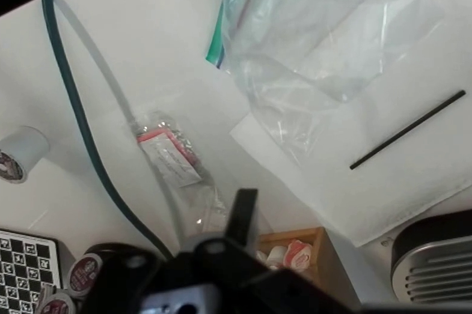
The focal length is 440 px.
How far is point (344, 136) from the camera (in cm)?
39.2
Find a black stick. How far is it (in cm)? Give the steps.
Location: (459, 94)
Opposite edges: (350, 168), (464, 91)
Size in pixels = √((464 - 350)² + (168 - 91)²) = 138 px
Physical size ≈ 11.9 cm
Depth = focal length × physical size / size in pixels = 440 × 11.9 / 138 = 37.9 cm
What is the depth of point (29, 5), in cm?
38.7
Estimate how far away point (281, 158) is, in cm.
42.4
